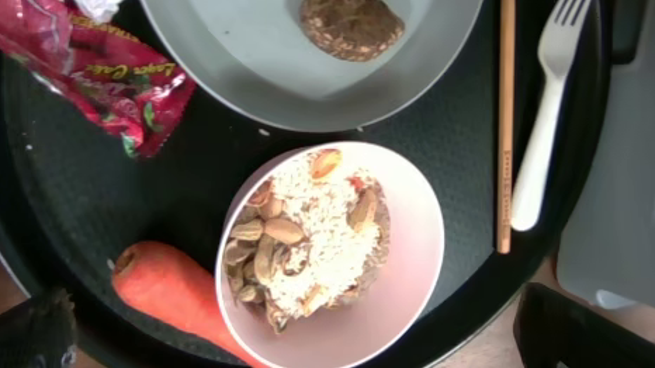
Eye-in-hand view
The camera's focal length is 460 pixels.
Prompt: If the image were mirrored left to right before planning, on which side, right or left, would the carrot appear?
Response: Right

Prompt: A person stands in front of the camera, facing it. Which of their hands, right or left, is nearer to the carrot?
Response: Right

